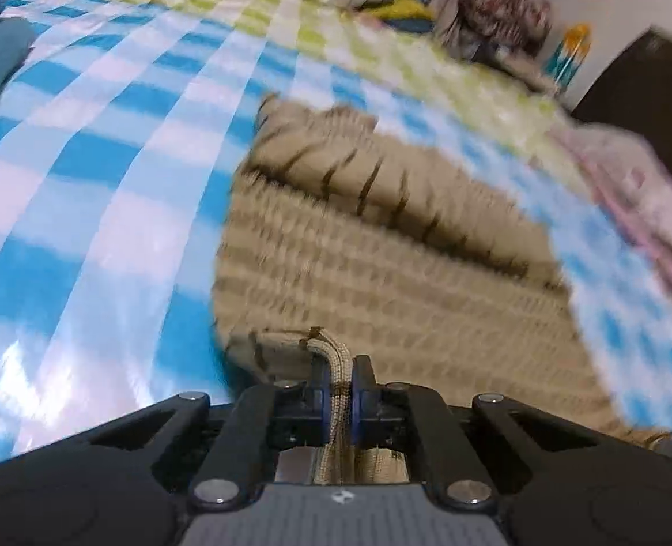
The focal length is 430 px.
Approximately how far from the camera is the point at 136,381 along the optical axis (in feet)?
0.624

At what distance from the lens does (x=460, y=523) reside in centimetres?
5.3

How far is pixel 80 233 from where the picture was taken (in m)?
0.227

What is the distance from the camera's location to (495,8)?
1.698 metres

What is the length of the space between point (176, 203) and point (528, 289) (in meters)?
0.322

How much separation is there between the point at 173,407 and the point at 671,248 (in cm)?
98.7

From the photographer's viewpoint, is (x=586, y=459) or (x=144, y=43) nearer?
(x=586, y=459)

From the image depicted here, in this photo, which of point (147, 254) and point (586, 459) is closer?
point (586, 459)

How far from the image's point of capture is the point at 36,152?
24.7 centimetres

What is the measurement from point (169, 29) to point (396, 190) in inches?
16.36

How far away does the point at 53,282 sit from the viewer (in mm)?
200

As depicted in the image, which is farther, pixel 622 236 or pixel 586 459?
pixel 622 236

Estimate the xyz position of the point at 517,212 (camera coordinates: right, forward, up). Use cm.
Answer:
(21.7, 48.5, 7.2)

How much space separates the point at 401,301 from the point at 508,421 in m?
0.225

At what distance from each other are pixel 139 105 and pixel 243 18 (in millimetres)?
433

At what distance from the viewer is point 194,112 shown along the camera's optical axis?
14.27 inches

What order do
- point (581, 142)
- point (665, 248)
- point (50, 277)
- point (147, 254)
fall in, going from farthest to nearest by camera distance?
point (581, 142), point (665, 248), point (147, 254), point (50, 277)

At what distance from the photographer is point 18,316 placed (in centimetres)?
17.7

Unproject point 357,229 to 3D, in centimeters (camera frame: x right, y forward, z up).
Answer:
(1.6, 33.5, 3.4)

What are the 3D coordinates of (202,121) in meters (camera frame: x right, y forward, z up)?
(-0.120, 0.356, 0.134)

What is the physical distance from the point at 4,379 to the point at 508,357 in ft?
1.081

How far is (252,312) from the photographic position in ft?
0.790

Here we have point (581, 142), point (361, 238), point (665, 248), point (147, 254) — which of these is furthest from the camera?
point (581, 142)
